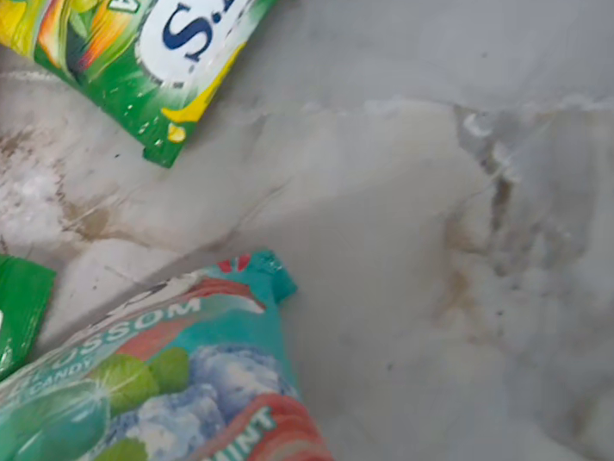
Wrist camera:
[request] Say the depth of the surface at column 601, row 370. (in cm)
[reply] 18.1 cm
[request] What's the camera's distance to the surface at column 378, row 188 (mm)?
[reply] 205 mm
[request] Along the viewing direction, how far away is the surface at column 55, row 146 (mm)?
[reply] 231 mm
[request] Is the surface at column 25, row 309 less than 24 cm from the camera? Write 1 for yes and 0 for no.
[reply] 1
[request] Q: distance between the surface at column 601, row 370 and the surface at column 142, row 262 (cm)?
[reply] 13.5 cm
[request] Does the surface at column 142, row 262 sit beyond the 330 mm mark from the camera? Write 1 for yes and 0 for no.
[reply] 0
